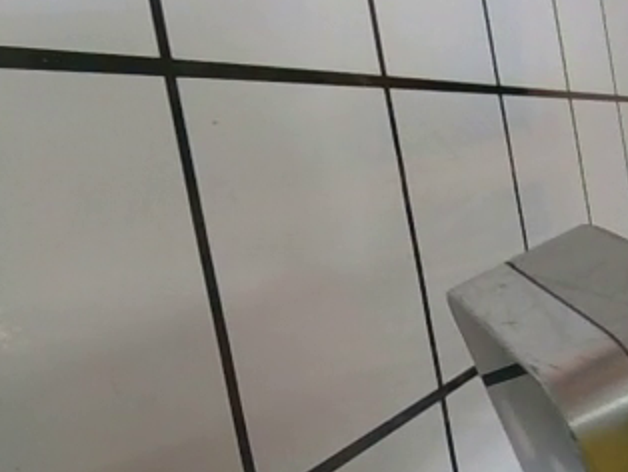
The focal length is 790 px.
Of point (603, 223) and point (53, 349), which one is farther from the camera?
point (603, 223)

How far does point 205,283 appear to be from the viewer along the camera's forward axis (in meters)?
0.171

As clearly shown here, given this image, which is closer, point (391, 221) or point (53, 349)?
point (53, 349)

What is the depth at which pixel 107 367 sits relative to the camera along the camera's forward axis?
144 mm

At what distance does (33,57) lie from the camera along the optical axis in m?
0.141

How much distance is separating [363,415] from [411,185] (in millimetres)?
81

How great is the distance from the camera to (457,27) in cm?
31.1

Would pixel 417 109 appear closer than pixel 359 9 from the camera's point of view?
No

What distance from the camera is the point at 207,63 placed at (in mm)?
183

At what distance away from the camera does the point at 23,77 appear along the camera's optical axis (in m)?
0.139

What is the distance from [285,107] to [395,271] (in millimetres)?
65

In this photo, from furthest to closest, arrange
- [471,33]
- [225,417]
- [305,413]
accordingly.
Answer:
[471,33]
[305,413]
[225,417]

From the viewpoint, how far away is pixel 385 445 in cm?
22.2

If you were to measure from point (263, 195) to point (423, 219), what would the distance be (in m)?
0.085

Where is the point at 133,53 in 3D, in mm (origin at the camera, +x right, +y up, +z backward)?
(-37, 37, -163)

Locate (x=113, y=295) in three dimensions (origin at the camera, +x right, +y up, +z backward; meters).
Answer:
(-0.038, -0.011, -0.148)

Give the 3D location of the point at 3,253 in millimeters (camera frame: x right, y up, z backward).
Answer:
(-53, -3, -129)

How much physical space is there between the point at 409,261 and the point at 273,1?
0.090 meters

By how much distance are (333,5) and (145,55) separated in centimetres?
8.4

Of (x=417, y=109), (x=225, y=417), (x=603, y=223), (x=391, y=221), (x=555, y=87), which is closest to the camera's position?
(x=225, y=417)

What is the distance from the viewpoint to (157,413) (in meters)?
0.152

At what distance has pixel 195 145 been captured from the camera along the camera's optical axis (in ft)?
0.575

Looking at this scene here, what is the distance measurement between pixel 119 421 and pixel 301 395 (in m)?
0.059
